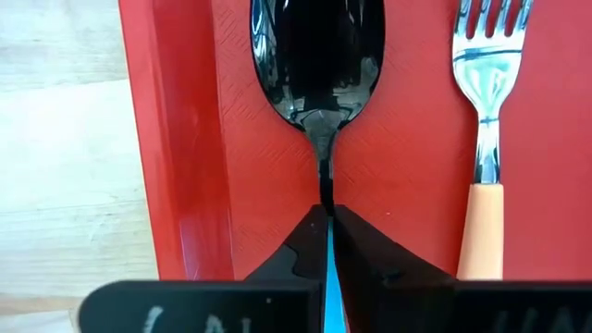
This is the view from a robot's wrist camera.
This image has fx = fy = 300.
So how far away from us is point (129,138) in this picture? about 118 millimeters
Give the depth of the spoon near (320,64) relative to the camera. about 101 millimeters
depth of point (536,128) about 116 millimeters
